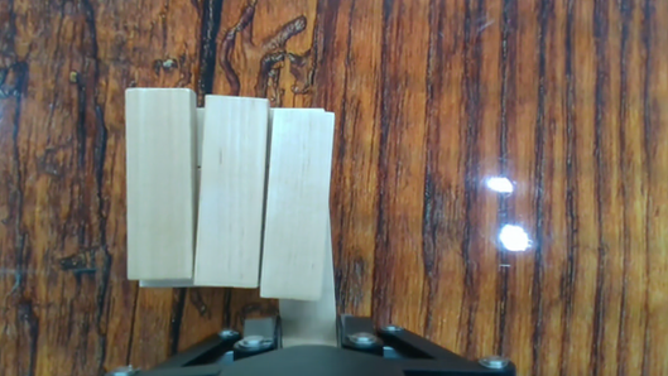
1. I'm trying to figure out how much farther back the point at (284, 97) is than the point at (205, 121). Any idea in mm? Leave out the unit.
91
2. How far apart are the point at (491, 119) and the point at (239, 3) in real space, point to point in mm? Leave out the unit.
155
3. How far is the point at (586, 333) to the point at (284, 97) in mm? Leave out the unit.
215
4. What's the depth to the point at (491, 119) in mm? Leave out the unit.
323
